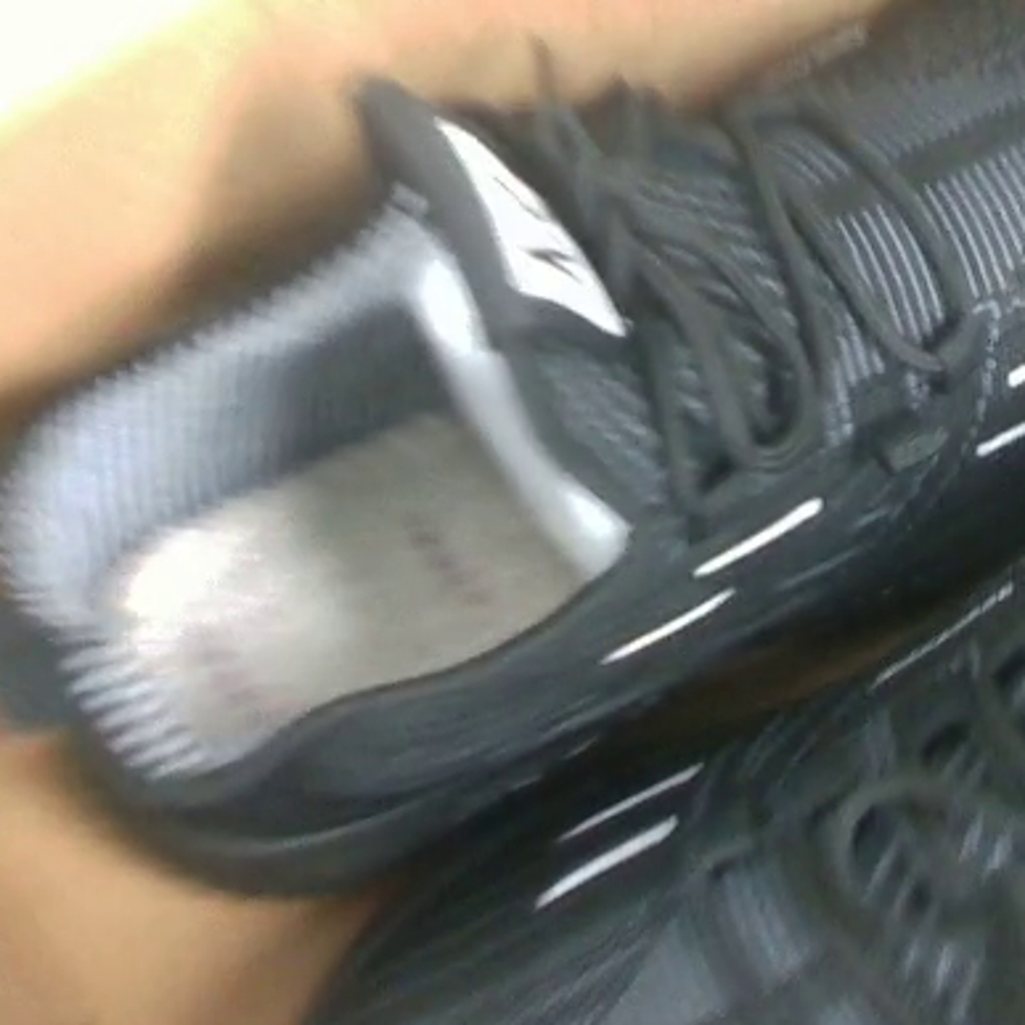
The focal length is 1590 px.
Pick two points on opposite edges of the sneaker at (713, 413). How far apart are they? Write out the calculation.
Actual span ≈ 9.6 cm
Opposite edges: (560, 103), (812, 611)
Apparent span = √((812 − 560)² + (611 − 103)²) = 567 px
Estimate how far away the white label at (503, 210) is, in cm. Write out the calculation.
Actual span ≈ 3.0 cm
Opposite edges: (445, 136), (590, 322)
Apparent span = √((590 − 445)² + (322 − 136)²) = 236 px
Depth = focal length × actual span ÷ apparent span = 1590 × 3.0 ÷ 236 = 20.2 cm
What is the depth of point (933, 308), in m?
0.255
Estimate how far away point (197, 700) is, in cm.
26.4
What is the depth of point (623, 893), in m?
0.266
